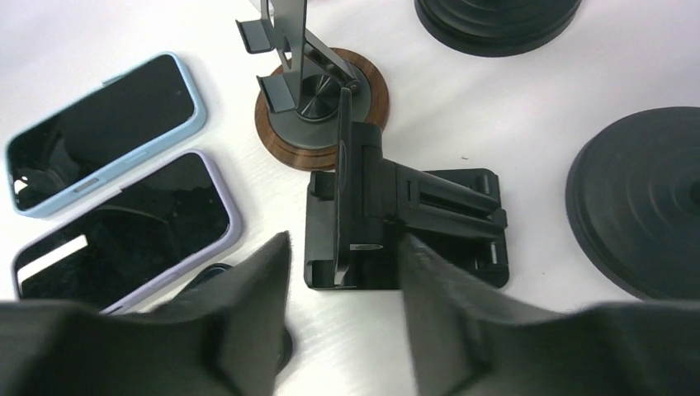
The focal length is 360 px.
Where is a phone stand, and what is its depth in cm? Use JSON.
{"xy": [380, 198], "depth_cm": 13.3}
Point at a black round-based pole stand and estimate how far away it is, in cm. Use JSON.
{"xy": [633, 185], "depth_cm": 18.8}
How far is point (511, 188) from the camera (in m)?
0.211
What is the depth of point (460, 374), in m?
0.066
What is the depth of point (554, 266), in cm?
19.5
